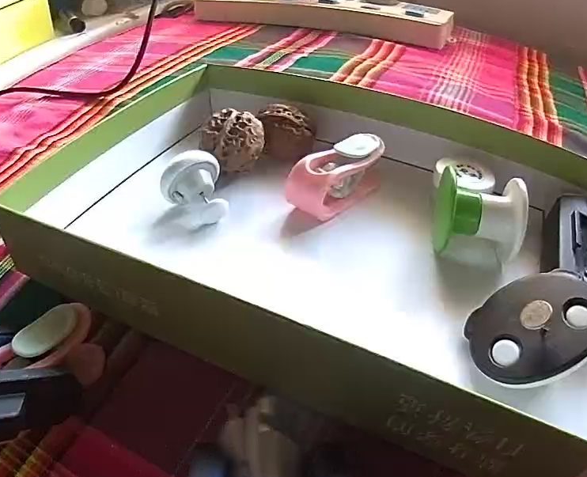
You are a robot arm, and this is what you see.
Tell me the distance from the viewpoint to pixel (198, 363). I need it in inches. Format: JSON
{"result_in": 5.7}
Out of pixel (373, 115) and the box wall at pixel (267, 344), which one is the farther away? Format: JSON
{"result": "pixel (373, 115)"}
I'm checking: pixel (103, 43) further than 40 inches from the camera? Format: JSON
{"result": false}
From the camera, how far is pixel (487, 269), in inches? Format: JSON
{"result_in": 7.0}
What's the distance from my viewpoint to pixel (108, 259), in inches? Format: JSON
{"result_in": 5.1}
